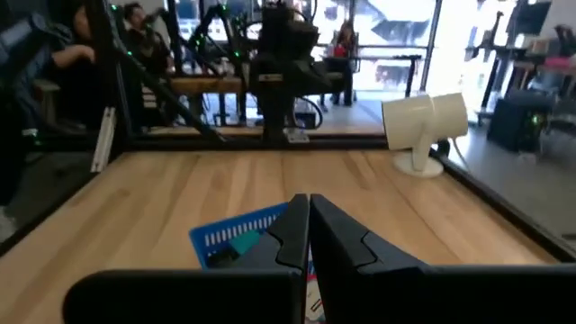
At what distance from the camera does the spot at pixel <274, 265> appear, in cm?
5.9 centimetres
Please compute the straight-line distance between the spot at pixel <274, 265> and the spot at pixel <414, 220>. I need it in cm.
46.0 centimetres
Distance to the spot at pixel <375, 61> exceeds distance to the spot at pixel <542, 178> by how much, in cm?
149.8 centimetres
Need depth of the spot at pixel <414, 220> from the camera. I need it in cm.
46.3 centimetres
The spot at pixel <479, 231> closer than 69 centimetres to the lens? Yes or no?
Yes
Say whether the spot at pixel <524, 120> is located less than 200 centimetres from the camera that shot this. Yes or no?
No
What is the distance between the spot at pixel <524, 120> and the spot at pixel <375, 61>, measured point to point, in cm?
184.8 centimetres
